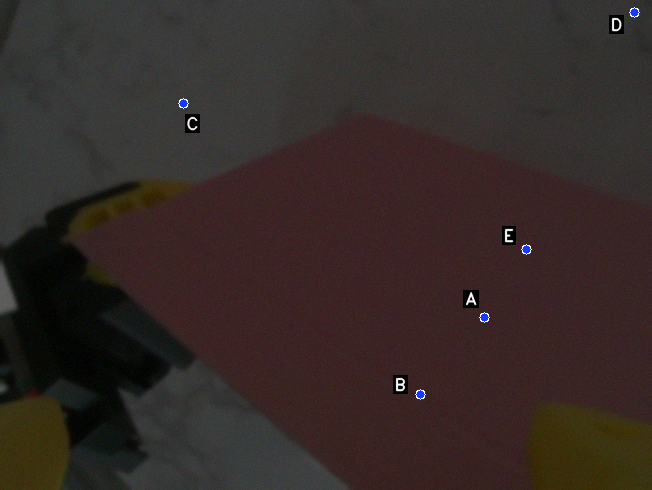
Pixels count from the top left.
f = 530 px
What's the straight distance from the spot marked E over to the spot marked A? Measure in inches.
1.6 inches
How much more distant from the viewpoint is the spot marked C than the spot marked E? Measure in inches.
8.0 inches
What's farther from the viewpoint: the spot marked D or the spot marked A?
the spot marked D
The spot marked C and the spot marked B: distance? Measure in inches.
12.5 inches
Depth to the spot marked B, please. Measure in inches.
4.9 inches
